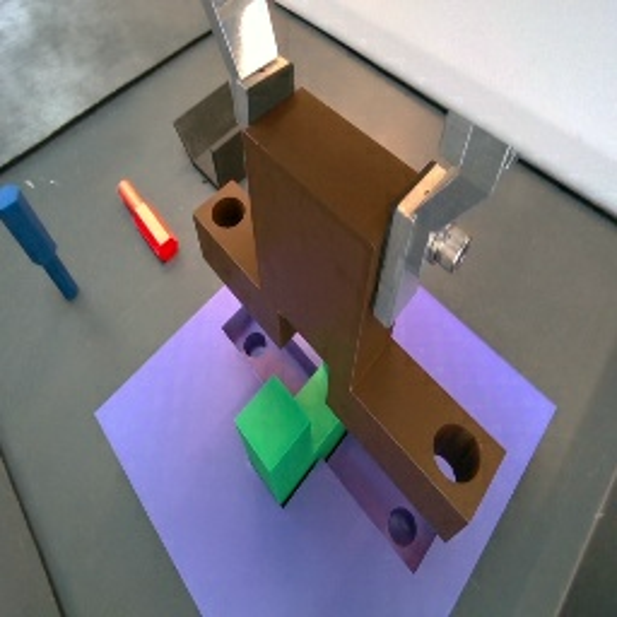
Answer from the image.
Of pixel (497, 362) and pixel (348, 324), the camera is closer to pixel (348, 324).
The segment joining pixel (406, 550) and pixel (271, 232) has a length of 179 millimetres.
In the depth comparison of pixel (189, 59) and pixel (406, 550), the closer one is pixel (406, 550).
